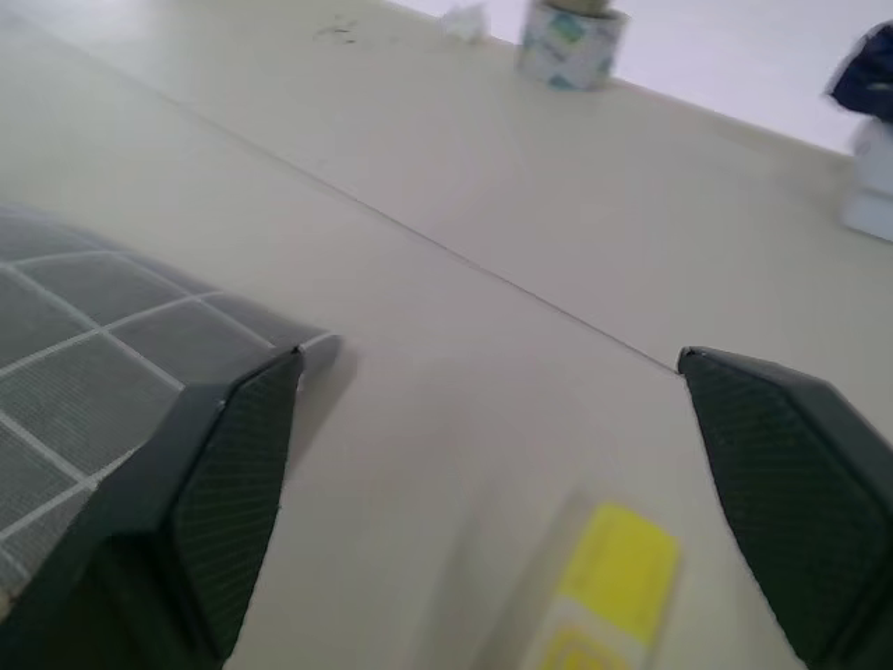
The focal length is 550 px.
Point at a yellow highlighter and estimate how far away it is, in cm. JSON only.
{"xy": [614, 588], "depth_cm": 15.7}
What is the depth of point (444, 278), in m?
0.28
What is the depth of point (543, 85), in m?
0.55
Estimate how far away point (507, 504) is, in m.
0.18
